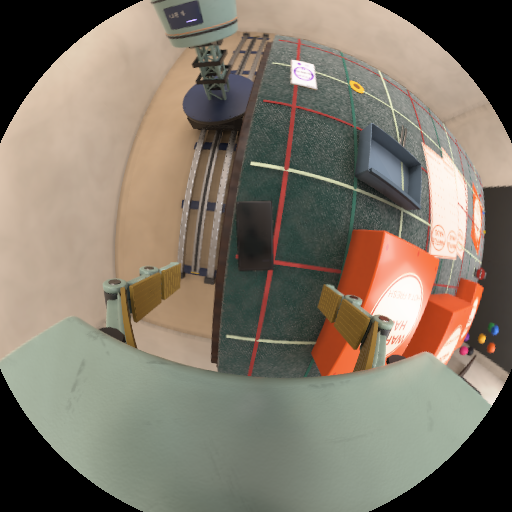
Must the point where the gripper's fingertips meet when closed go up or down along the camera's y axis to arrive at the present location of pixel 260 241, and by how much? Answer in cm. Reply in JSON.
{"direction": "up", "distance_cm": 6.8}

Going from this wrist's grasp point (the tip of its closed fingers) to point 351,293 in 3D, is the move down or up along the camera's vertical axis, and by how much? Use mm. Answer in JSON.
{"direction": "down", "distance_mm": 43}

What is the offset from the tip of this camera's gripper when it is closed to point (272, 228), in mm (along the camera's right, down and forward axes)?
(40, -96, 157)

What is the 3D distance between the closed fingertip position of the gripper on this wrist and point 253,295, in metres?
0.195

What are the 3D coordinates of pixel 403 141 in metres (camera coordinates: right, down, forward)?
(0.496, -0.385, 0.314)

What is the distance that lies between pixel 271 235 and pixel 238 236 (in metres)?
0.070

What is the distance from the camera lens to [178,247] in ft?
3.470

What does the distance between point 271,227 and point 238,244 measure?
7.9 cm

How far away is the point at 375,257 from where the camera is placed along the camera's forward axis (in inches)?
10.39

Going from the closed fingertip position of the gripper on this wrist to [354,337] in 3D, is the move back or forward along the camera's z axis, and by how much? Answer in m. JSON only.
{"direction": "back", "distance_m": 0.080}

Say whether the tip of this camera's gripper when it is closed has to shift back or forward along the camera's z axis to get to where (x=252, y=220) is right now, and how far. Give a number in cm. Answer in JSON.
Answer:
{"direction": "forward", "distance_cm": 15.3}

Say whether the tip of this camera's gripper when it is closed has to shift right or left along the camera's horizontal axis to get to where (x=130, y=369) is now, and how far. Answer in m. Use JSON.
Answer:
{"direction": "left", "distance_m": 0.018}

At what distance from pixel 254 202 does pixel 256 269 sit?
0.144 meters

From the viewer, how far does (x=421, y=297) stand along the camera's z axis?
27.4 centimetres

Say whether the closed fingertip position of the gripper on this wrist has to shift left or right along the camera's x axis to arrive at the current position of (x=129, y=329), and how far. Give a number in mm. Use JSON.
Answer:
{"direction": "left", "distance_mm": 53}

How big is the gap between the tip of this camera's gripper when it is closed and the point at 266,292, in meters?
0.190

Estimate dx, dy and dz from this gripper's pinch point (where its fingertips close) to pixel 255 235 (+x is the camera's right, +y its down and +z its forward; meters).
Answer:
(0.004, -0.081, 0.158)

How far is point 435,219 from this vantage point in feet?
1.169

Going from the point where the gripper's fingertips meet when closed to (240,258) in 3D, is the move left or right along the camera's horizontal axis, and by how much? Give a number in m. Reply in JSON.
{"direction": "left", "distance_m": 0.028}

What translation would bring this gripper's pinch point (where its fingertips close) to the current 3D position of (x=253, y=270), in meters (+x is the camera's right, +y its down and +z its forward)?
(0.000, -0.006, 0.170)
